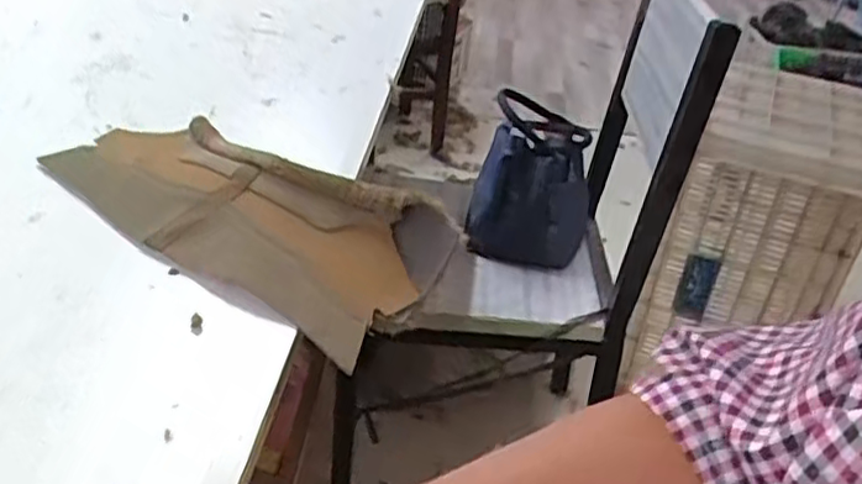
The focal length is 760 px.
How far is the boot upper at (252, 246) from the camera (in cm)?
59.6
